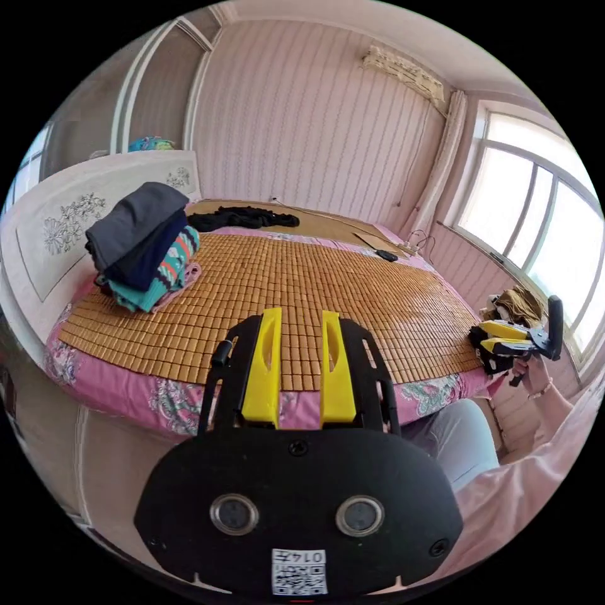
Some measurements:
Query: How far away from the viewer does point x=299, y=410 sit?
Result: Roughly 35.8 centimeters from the viewpoint.
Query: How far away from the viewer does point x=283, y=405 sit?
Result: Roughly 34.4 centimeters from the viewpoint.
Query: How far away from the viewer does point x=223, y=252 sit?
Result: Roughly 79.2 centimeters from the viewpoint.
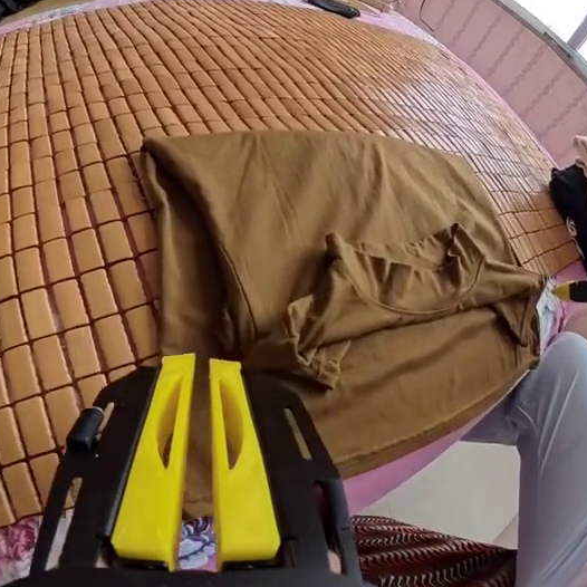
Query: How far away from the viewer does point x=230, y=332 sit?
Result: Roughly 22.1 centimeters from the viewpoint.
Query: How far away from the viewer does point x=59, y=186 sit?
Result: Roughly 24.2 centimeters from the viewpoint.
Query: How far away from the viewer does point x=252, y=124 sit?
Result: Roughly 37.1 centimeters from the viewpoint.
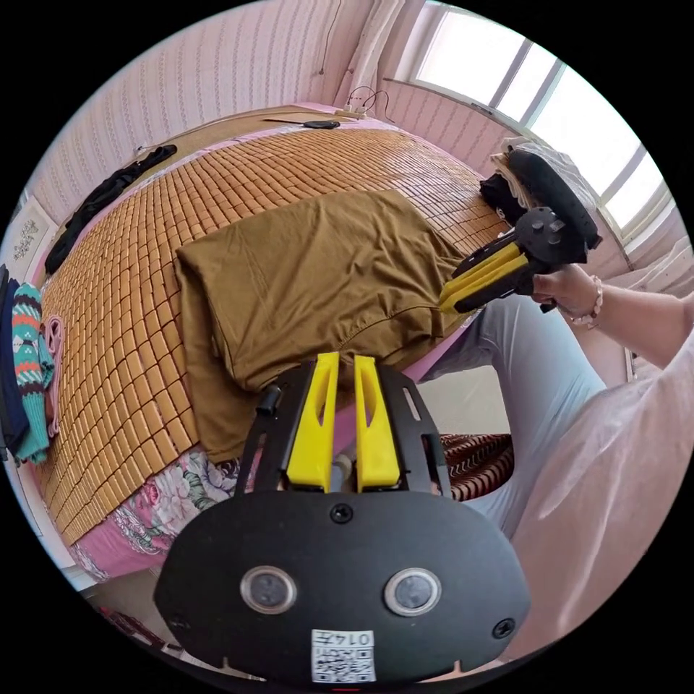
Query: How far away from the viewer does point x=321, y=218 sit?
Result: Roughly 29.3 centimeters from the viewpoint.
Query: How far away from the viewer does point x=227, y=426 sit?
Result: Roughly 19.4 centimeters from the viewpoint.
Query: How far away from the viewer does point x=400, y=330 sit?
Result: Roughly 27.3 centimeters from the viewpoint.
